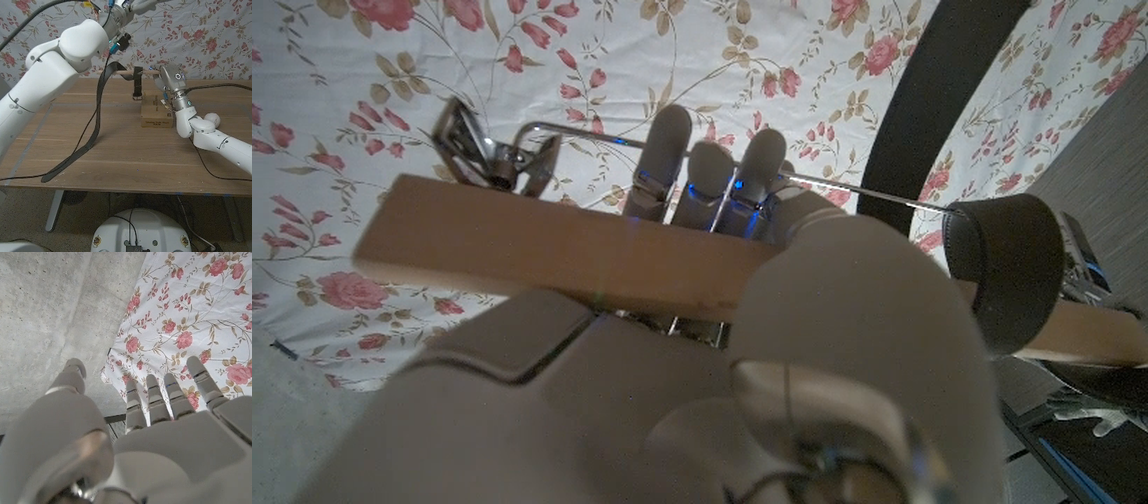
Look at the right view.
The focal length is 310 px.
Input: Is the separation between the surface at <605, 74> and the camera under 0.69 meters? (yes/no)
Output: yes
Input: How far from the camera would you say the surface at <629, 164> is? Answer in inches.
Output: 18.2 inches
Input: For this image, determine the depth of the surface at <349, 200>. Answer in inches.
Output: 15.8 inches
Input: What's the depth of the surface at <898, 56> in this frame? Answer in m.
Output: 0.463 meters
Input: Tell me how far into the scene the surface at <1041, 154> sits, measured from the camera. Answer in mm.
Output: 699 millimeters
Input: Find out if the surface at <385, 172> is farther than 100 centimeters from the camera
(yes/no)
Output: no
